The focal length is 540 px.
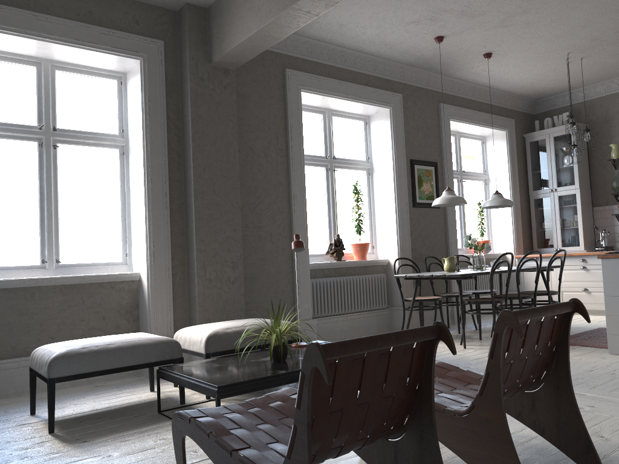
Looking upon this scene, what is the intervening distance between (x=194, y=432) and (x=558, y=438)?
1.50 meters

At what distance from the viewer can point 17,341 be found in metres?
4.16

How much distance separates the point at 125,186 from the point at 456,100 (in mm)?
4695

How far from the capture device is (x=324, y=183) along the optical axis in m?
6.47

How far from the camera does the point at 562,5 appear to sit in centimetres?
524

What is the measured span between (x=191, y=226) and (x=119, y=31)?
1775 mm

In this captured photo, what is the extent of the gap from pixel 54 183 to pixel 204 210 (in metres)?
1.27

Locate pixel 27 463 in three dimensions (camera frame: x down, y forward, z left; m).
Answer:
(1.14, 2.64, 1.50)

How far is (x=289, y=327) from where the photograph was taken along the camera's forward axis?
3441 mm

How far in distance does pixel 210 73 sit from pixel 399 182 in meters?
2.74

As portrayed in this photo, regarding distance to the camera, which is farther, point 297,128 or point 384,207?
point 384,207

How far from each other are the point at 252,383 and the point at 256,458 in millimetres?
1296

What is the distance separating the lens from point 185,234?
4.86 m

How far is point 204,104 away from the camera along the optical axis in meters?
4.85

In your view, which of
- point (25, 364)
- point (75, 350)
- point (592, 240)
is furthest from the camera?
point (592, 240)

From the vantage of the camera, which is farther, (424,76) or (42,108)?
(424,76)

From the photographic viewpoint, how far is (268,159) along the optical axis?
548 cm

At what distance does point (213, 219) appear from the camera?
15.8 ft

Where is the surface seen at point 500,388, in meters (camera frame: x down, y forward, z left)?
(0.56, 1.92, -0.60)

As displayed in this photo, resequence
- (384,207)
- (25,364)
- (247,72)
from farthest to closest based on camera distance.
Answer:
(384,207) > (247,72) > (25,364)

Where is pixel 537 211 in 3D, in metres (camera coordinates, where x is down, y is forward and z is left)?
(-0.32, 8.31, -3.18)

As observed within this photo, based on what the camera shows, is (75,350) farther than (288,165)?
No

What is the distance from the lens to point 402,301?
617 centimetres
